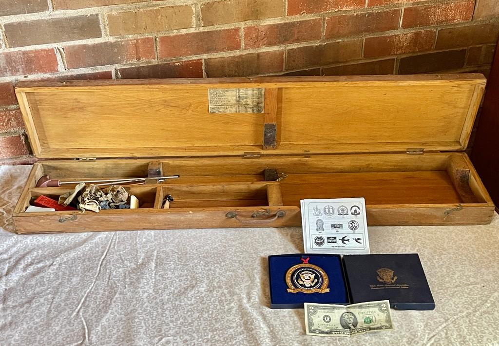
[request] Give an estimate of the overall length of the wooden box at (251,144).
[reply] 2.9 feet
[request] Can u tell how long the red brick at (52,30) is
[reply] 0.6 feet
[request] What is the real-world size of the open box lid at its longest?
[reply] 3.1 feet
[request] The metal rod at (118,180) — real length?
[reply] 0.8 feet
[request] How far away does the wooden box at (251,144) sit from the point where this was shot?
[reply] 5.0 feet
